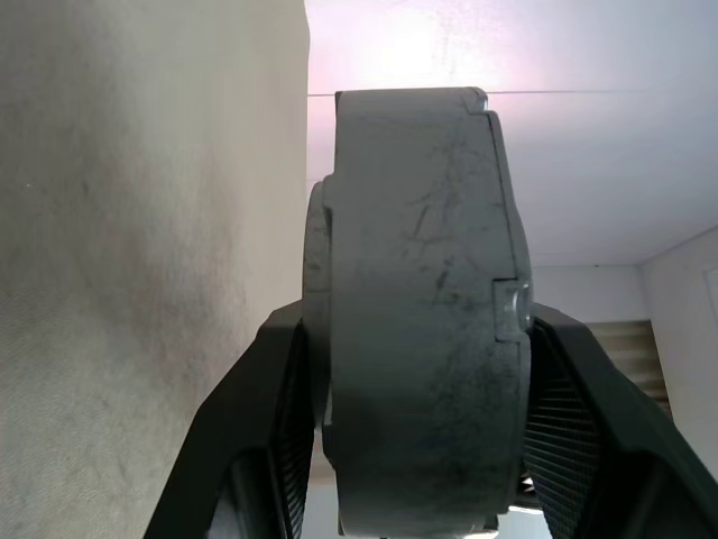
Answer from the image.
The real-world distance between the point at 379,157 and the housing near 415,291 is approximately 0.028 meters.
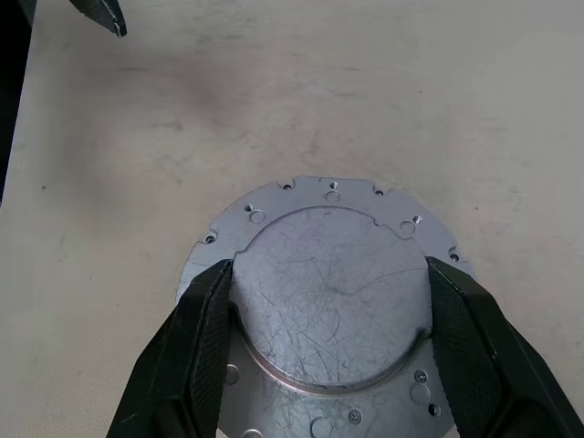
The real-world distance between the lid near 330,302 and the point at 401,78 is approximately 0.141 meters.
